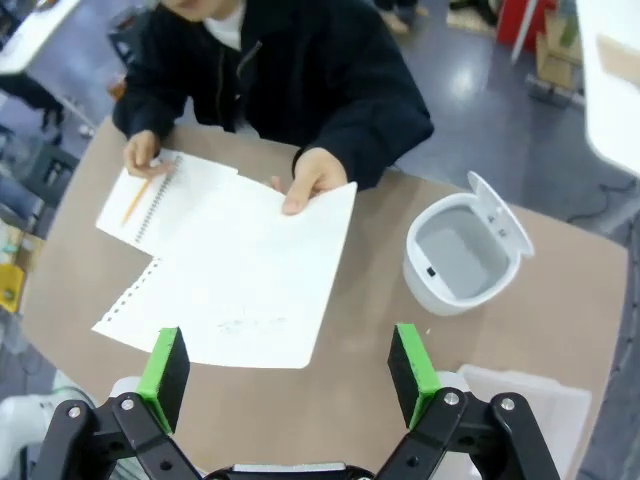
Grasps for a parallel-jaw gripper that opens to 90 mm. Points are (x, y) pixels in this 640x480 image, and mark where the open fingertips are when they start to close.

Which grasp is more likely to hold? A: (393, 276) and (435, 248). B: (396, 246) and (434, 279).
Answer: A

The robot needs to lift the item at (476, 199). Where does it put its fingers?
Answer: [[416, 298], [435, 258]]

